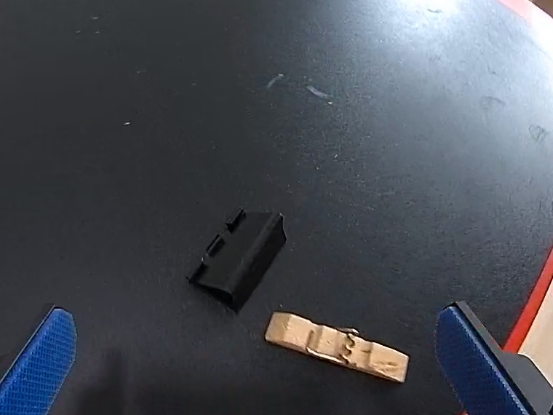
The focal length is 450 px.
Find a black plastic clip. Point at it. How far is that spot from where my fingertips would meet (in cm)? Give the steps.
Where the fingertips would meet: pixel (255, 305), depth ≈ 13.1 cm
Black plastic clip: pixel (236, 261), depth ≈ 17.3 cm
Forward = object depth − fingertip depth = 17.3 − 13.1 = 4.2 cm
Right of the fingertips ≈ -0.8 cm
Down from the fingertips ≈ -0.6 cm
Straight-line distance = √(forward² + right² + down²) = √(4.2² + (-0.8)² + (-0.6)²) = 4.3 cm
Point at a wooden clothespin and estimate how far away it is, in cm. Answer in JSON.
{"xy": [288, 330], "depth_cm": 16.5}
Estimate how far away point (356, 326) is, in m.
0.176
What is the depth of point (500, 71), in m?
0.288
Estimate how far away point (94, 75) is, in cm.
23.4
